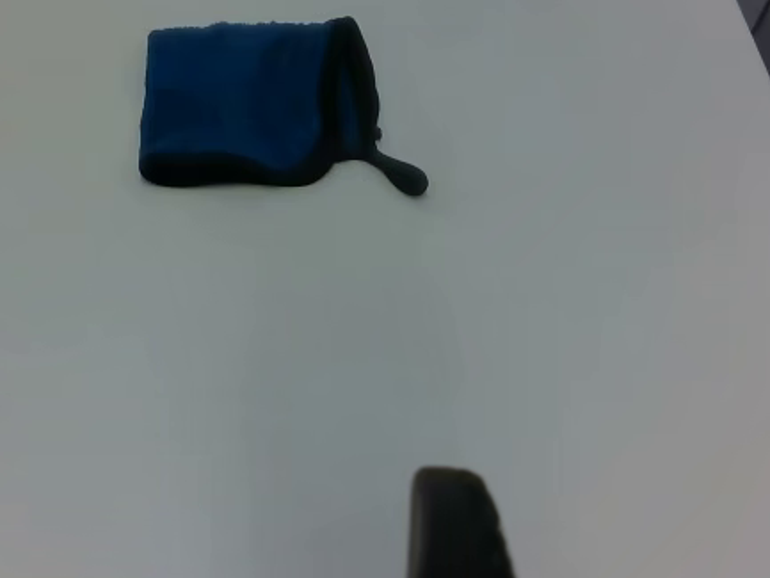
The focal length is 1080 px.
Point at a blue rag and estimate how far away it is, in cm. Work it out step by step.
Position in the image: (249, 104)
Opposite edges: (146, 98), (378, 106)
Size in the image = √((378 − 146)² + (106 − 98)²) = 232 px
Physical size ≈ 12.4 cm
Distance from the camera = focal length × physical size / size in the image = 1080 × 12.4 / 232 = 57.7 cm
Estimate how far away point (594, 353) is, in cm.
50.7
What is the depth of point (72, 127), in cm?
58.8
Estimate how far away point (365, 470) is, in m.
0.48
